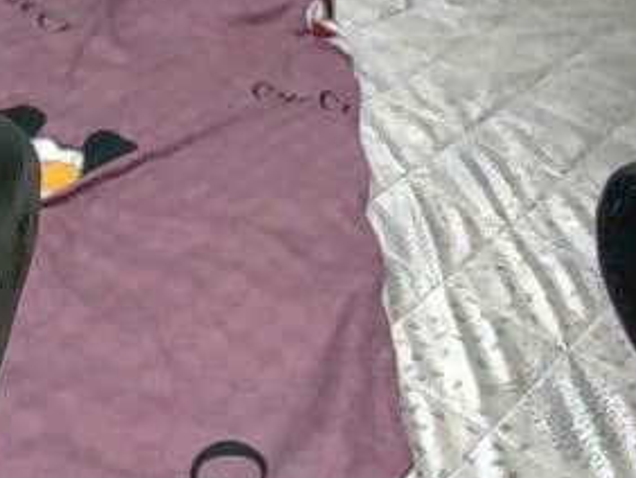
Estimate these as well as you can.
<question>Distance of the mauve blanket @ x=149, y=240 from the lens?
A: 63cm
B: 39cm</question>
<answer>A</answer>
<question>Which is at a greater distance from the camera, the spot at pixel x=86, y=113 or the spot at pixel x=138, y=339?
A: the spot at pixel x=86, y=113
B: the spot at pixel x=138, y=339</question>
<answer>A</answer>
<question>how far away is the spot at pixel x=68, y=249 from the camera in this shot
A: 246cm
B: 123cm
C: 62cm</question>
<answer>C</answer>
